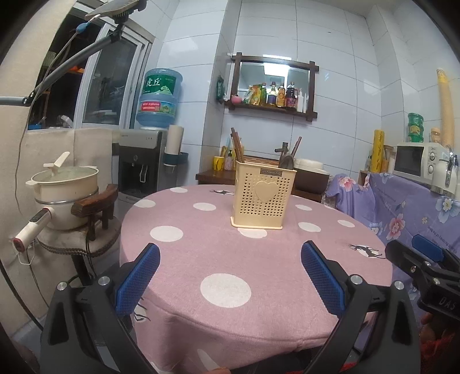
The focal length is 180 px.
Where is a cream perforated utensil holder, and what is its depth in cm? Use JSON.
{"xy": [262, 187], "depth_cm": 40.1}
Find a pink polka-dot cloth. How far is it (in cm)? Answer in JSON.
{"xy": [230, 296], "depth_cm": 20.6}
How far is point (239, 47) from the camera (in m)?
1.244
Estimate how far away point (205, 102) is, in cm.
105.1
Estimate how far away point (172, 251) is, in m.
0.291
